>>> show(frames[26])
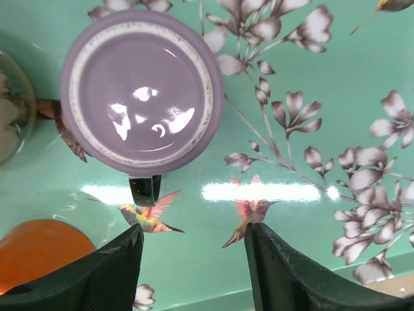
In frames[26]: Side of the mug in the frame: left.
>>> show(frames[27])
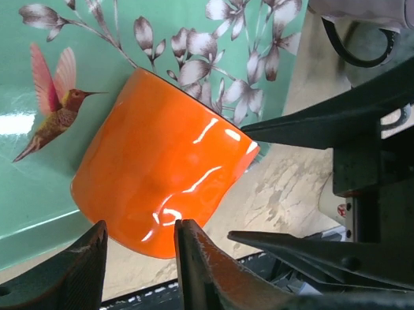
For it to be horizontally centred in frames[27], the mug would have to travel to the left.
